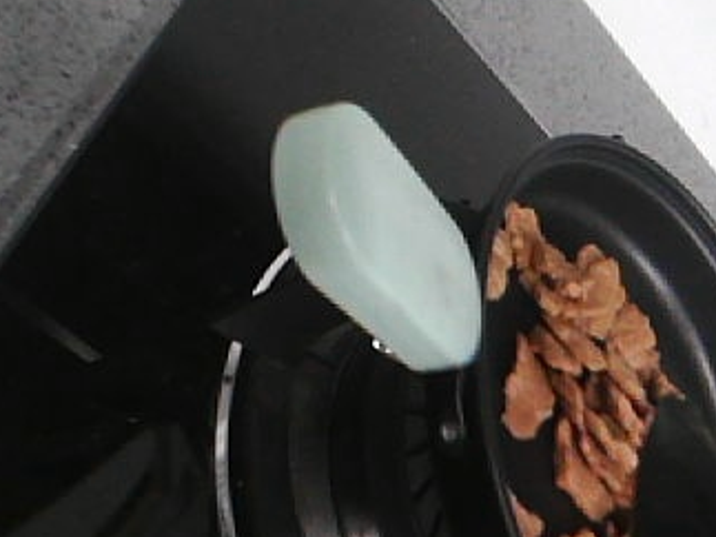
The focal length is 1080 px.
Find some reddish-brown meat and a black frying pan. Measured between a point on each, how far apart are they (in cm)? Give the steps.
Reddish-brown meat: at (526, 387), depth ≈ 27.4 cm
Black frying pan: at (590, 187), depth ≈ 31.5 cm
Difference in the image plane ≈ 5.8 cm
Depth difference = 31.5 - 27.4 = 4.1 cm
Straight-line distance = sqrt(difference in the image plane^2 + depth difference^2) = sqrt(5.8^2 + 4.1^2) = 7.1 cm
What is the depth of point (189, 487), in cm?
11.0
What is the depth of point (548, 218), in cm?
31.1
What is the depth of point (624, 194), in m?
0.32
